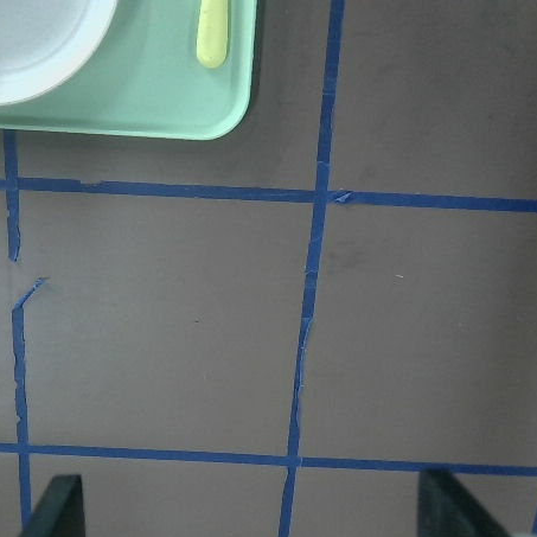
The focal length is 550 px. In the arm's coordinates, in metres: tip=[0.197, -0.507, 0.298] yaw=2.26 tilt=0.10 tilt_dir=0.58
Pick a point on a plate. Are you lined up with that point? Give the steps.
Plate: at (33, 44)
Going straight down, the gripper lands at: (227, 281)
Error right in the image ≈ -0.139 m
Error up in the image ≈ 0.184 m
Image right, in the arm's axes = (cos(yaw), sin(yaw)) = (cos(2.26), sin(2.26)) = (-0.636, 0.772)
Image up, in the arm's axes = (-sin(yaw), cos(yaw)) = (-0.772, -0.636)
Move = error right × image right + error up × image up = -0.139 × (-0.636, 0.772) + 0.184 × (-0.772, -0.636) = (-0.054, -0.224) m
Goal = tip + move = (0.197, -0.507) + (-0.054, -0.224) = (0.143, -0.731) m
Distance to move = √((-0.054)² + (-0.224)²) = 0.230 m
Lined up (within 0.02 m)? 0.230 ≥ 0.02, so no
